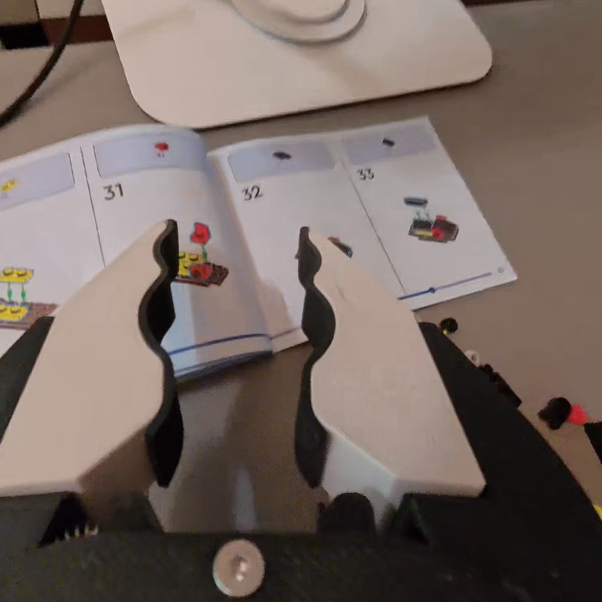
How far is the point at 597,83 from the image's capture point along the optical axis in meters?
0.302

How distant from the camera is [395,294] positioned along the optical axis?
8.14 inches

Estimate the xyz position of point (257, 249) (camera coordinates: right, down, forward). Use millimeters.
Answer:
(-22, -25, 192)

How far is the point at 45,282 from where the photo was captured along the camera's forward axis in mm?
152

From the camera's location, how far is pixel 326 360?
0.085m

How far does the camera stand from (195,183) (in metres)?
0.185

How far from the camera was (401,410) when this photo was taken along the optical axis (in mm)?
78

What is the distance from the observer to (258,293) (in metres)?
0.188

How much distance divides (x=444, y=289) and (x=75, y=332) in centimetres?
17.4

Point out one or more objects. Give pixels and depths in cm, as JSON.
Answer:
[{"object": "open instruction booklet", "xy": [66, 250], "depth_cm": 15.7}]

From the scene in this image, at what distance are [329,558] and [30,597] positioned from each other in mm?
34

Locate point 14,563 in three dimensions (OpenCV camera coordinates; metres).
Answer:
(-0.035, 0.032, 0.050)

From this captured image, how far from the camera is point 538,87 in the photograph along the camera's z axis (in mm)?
286
